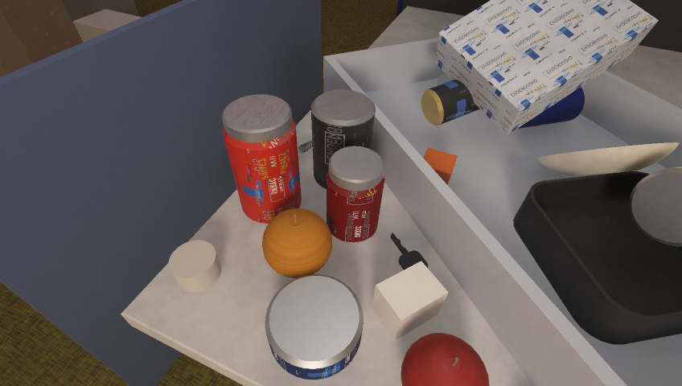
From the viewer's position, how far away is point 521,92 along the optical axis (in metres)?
0.424

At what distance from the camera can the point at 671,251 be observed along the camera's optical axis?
15.70 inches

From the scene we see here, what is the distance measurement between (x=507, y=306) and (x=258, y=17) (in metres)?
0.799

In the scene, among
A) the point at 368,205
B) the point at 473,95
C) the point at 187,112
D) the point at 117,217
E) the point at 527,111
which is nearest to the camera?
the point at 368,205

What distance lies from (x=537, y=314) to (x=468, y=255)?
0.080m

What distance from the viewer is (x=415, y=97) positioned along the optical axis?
624mm

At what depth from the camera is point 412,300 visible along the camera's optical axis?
30.8cm

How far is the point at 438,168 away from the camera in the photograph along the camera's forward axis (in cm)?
43.4

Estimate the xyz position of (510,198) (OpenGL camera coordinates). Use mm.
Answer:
(217, -7, -456)

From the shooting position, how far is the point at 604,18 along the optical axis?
0.441 m

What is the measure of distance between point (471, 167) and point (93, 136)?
56.7 cm

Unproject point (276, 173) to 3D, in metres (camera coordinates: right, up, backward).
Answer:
(-0.066, 0.020, -0.362)

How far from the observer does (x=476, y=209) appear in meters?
0.440

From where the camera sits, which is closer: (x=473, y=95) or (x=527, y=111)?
(x=527, y=111)

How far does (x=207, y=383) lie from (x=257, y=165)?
803 mm

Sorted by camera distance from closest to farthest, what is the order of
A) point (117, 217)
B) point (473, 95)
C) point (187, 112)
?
1. point (473, 95)
2. point (117, 217)
3. point (187, 112)

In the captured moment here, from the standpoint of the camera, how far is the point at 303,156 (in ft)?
1.668

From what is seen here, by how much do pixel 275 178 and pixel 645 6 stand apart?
92.2 cm

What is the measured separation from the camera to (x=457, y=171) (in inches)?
19.26

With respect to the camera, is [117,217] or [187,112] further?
[187,112]

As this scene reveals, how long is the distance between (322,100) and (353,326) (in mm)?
246

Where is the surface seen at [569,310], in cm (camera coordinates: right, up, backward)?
(22.3, -11.5, -34.7)
